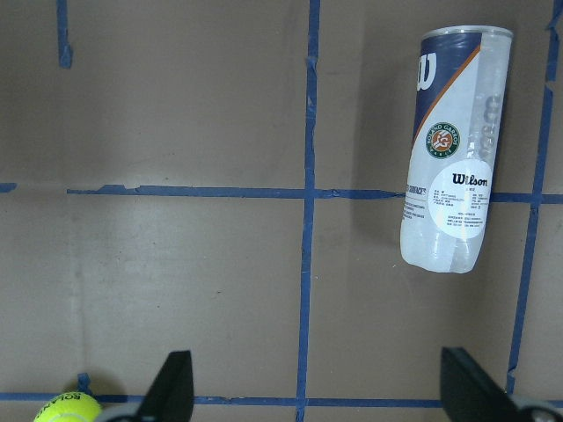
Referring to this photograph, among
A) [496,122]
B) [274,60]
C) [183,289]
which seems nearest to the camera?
[496,122]

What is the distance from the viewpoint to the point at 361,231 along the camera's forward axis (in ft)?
1.410

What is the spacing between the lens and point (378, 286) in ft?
1.445

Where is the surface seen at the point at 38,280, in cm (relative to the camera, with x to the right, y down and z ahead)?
(-26.7, 7.8, 43.5)

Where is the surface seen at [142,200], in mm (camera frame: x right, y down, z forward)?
(-150, -8, 421)

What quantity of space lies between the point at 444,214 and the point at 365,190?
90 mm

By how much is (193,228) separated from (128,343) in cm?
15.1

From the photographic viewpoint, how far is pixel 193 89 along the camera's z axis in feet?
1.319

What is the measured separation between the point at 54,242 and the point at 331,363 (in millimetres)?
327

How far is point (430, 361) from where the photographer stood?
0.456 m

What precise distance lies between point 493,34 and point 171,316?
1.344 feet

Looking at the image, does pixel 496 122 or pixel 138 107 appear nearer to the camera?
pixel 496 122

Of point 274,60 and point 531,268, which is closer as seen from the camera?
point 274,60

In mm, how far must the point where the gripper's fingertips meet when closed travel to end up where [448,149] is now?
254

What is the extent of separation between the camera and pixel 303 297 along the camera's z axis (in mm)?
441

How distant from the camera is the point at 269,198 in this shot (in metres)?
0.422

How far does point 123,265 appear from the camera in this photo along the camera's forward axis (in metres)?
0.433

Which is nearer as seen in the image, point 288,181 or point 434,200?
point 434,200

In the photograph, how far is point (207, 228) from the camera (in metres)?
0.427

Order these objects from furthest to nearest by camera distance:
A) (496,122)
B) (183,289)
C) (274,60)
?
(183,289), (274,60), (496,122)

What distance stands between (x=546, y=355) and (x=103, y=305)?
0.497 metres

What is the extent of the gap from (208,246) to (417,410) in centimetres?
30.4

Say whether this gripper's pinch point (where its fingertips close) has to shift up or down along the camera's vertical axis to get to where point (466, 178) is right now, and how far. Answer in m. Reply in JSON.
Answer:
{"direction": "up", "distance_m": 0.086}

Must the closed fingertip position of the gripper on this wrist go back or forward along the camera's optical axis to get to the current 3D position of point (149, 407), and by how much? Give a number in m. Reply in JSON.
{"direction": "back", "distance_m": 0.049}

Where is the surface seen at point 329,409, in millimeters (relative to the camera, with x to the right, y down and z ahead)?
(49, 231, 466)

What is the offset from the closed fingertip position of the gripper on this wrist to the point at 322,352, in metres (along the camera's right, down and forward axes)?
(0.029, 0.101, 0.293)

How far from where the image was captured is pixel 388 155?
417 millimetres
